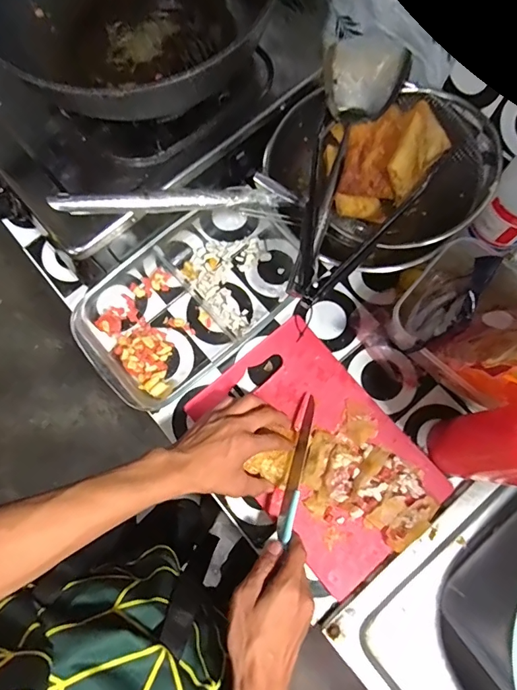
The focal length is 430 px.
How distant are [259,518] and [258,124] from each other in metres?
0.459

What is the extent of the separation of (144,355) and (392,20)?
0.488m

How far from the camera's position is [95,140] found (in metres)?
0.491

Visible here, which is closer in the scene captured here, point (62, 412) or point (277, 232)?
point (277, 232)

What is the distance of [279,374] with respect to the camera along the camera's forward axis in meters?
0.529

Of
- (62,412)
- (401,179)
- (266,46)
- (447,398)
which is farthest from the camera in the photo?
(62,412)

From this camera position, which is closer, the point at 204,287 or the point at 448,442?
the point at 448,442

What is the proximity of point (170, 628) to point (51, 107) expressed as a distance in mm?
557

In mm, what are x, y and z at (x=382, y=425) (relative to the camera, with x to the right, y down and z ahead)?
(148, 96, 510)

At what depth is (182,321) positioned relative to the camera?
0.551 metres

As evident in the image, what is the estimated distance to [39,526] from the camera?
33.8cm

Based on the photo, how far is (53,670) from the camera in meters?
0.317

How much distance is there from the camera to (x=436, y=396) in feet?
1.707

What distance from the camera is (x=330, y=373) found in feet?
1.726

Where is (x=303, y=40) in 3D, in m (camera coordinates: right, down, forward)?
(0.066, -0.447, 0.626)

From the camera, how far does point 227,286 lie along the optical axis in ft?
1.838

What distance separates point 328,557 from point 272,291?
1.057 feet

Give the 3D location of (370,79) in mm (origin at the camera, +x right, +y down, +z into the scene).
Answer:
(132, -311, 500)

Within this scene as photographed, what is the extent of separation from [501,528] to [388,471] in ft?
0.674

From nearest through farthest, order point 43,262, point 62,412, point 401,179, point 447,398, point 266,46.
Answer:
point 401,179 < point 447,398 < point 43,262 < point 266,46 < point 62,412

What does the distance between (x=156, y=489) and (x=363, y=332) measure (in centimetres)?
30.9

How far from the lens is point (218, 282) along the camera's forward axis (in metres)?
0.557

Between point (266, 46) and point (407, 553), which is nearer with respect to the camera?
point (407, 553)
